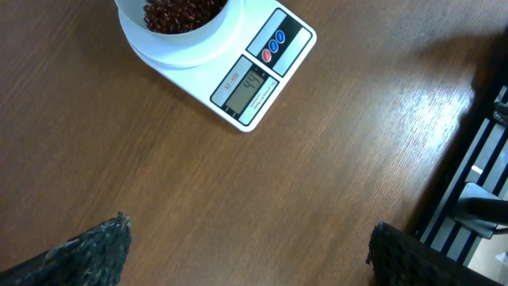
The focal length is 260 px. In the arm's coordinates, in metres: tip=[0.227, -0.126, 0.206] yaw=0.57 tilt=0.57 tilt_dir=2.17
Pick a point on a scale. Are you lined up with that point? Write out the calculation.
Scale: at (232, 67)
Going straight down, the gripper lands at: (257, 192)
Error right in the image ≈ -0.031 m
Error up in the image ≈ 0.147 m
Image right, in the arm's axes = (cos(yaw), sin(yaw)) = (cos(0.57), sin(0.57)) = (0.842, 0.540)
Image up, in the arm's axes = (-sin(yaw), cos(yaw)) = (-0.540, 0.842)
Move = error right × image right + error up × image up = -0.031 × (0.842, 0.540) + 0.147 × (-0.540, 0.842) = (-0.105, 0.107) m
Target = tip + move = (0.227, -0.126) + (-0.105, 0.107) = (0.122, -0.019) m
Length of the move = √((-0.105)² + 0.107²) = 0.150 m
Lined up (within 0.02 m)? 0.150 ≥ 0.02, so no
